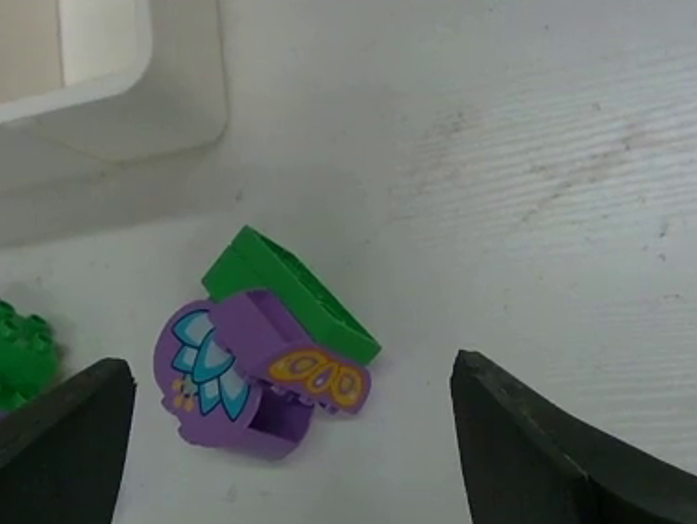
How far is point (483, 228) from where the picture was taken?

Point (483, 228) sits about 11.2 in away.

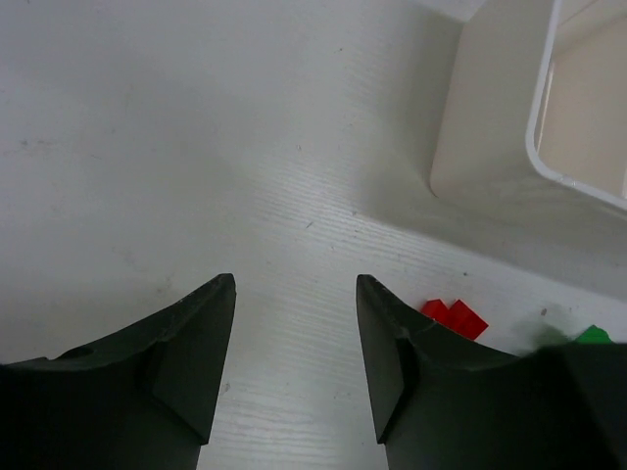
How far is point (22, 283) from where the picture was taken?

Point (22, 283) sits about 7.1 in away.

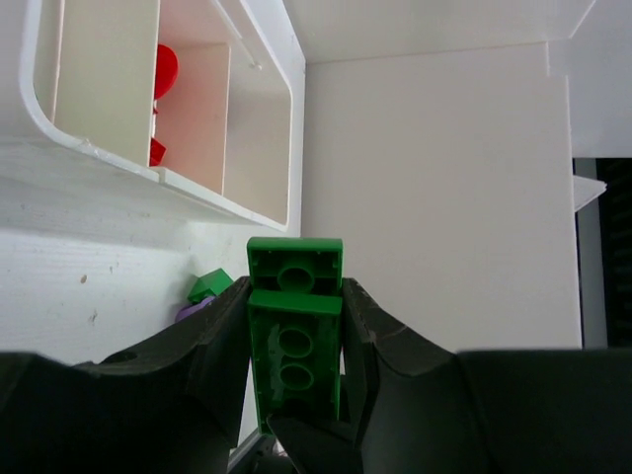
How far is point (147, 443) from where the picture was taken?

Point (147, 443) sits about 2.2 in away.

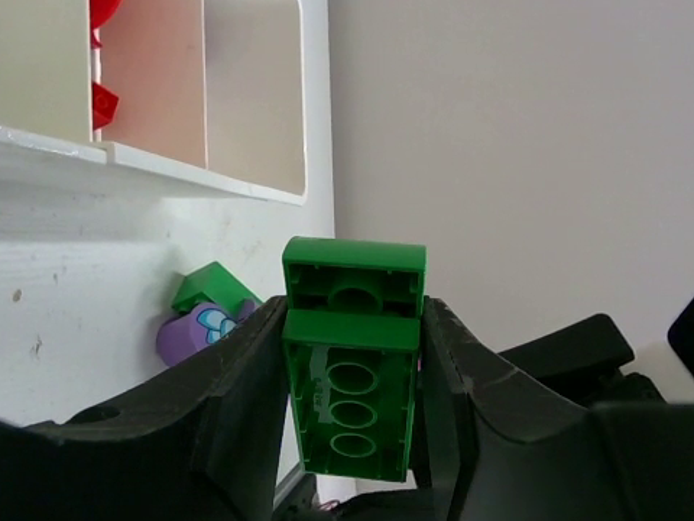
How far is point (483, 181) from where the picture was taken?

Point (483, 181) sits about 31.8 in away.

